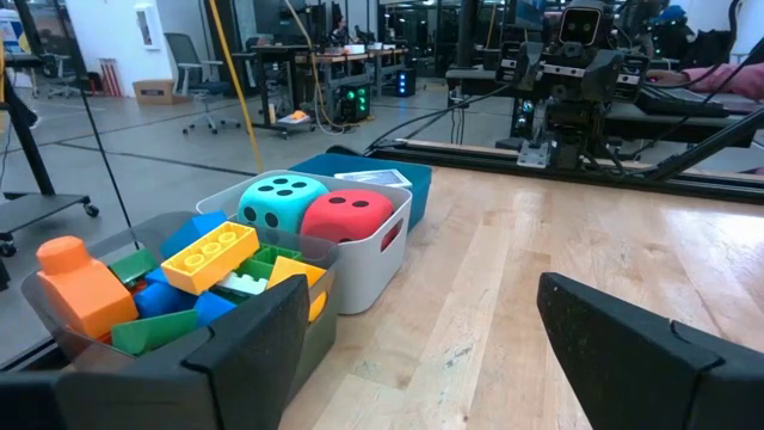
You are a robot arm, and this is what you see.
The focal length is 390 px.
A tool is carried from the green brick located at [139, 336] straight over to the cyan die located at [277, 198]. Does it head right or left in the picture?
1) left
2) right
2
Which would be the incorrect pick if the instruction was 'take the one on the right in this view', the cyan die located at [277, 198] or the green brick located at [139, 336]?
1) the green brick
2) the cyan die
1
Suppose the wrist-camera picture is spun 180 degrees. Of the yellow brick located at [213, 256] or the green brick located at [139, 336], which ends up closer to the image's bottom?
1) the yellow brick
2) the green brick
1
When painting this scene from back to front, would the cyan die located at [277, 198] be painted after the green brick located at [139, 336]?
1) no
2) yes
1
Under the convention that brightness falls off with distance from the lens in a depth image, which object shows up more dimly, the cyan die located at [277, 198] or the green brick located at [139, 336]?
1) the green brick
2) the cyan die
2
